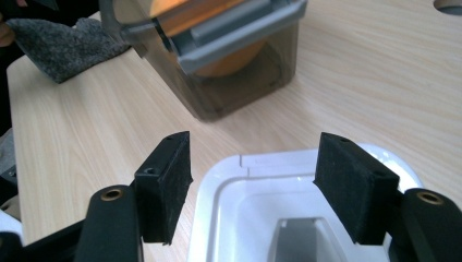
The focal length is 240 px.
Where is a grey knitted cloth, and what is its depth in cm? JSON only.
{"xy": [64, 49], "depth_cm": 37.0}
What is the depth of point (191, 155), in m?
0.241
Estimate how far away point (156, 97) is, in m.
0.308
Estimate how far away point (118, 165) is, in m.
0.259
